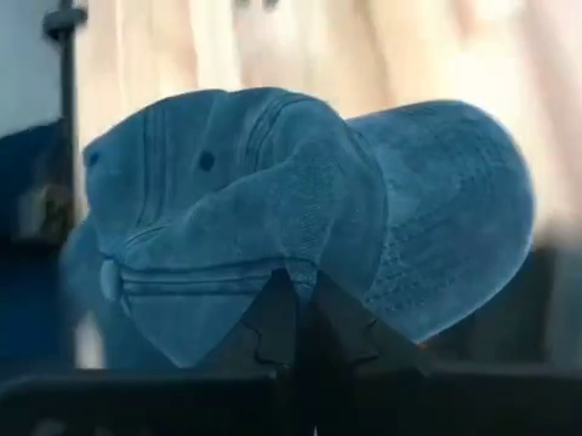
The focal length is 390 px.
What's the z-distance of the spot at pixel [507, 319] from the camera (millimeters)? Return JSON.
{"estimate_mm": 320}
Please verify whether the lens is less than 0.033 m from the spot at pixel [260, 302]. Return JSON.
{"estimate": false}
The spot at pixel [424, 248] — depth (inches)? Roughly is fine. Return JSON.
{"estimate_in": 5}
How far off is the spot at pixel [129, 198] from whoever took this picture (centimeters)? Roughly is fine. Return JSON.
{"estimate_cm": 13}
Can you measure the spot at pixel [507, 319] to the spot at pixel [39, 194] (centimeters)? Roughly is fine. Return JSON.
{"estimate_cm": 44}
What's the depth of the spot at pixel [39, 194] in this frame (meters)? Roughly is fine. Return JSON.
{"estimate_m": 0.38}
